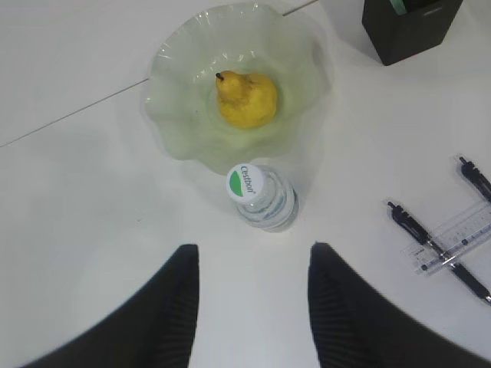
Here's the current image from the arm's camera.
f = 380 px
In which direction and by how much should the end effector translate sideways to align with the bottle at pixel [265, 197]?
Right 0.5 inches.
The black pen holder at pixel [403, 36] is to the right of the end effector, true? Write 1 for yes and 0 for no.
1
To aim at the black pen holder at pixel [403, 36], must I shift up or down in what my camera sees?
Up.
In the approach direction, what's the distance between the fingertips and the bottle at pixel [265, 197]?
6.6 inches.
